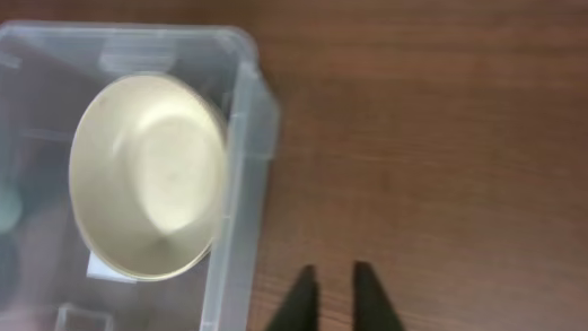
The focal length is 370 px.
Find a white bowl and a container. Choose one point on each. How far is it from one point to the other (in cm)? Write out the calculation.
White bowl: at (147, 163), depth ≈ 43.1 cm
Container: at (52, 61), depth ≈ 40.3 cm
Gap in the image plane ≈ 14.7 cm
Depth gap = 43.1 - 40.3 = 2.8 cm
Distance = √(gap in the image plane² + depth gap²) = √(14.7² + 2.8²) = 15.0 cm
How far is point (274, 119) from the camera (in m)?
0.429
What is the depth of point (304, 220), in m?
0.409
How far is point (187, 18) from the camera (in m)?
0.481
